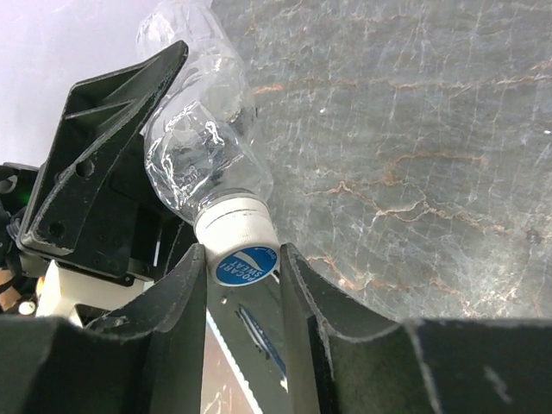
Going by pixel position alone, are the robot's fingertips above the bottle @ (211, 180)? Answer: no
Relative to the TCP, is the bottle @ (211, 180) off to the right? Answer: no
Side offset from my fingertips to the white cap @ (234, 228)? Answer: left: 0.4 centimetres
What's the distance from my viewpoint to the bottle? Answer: 15.4 centimetres
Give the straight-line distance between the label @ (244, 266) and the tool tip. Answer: 1.1 centimetres
